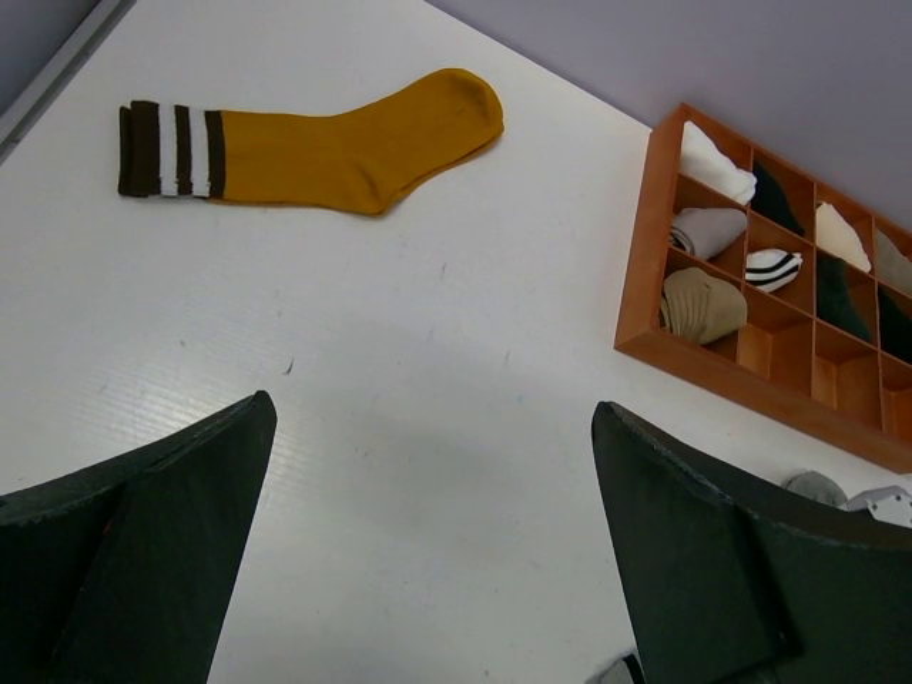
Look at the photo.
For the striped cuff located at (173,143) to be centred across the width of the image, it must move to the right.
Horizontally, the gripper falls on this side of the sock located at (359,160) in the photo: right
